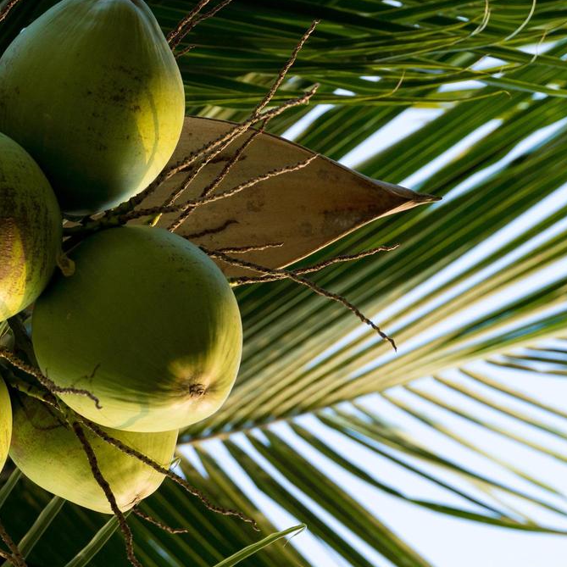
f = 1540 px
Question: Planning a pinch grasp on the brown dried leaf: how wide is it?
Answer: It measures about 0.14 m.

Question: Camera-to-green coconut at (91, 97) range?
Answer: It's about 1.42 m away.

